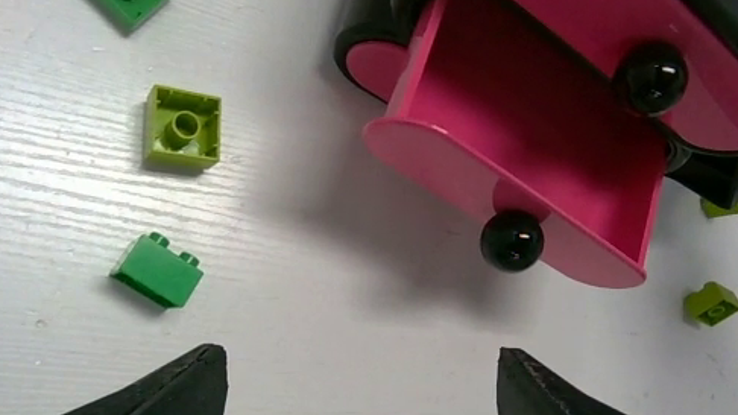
In three-dimensional space, how far apart are the green lego at (167, 278) and the yellow-green lego at (181, 116) (cm)? Roughly is fine.
Answer:
8 centimeters.
What's the range from the camera to the yellow-green lego at (181, 116) (cm)? Roughly is fine.
Answer:
28 centimeters.
Compared to 1 centimeter, is the green lego at (167, 278) wider?
Answer:
Yes.
how wide is the yellow-green lego at (181, 116), more than 2 centimeters?
Answer:
Yes.
The green lego at (167, 278) length (cm)? Roughly is fine.
Answer:
3 centimeters.
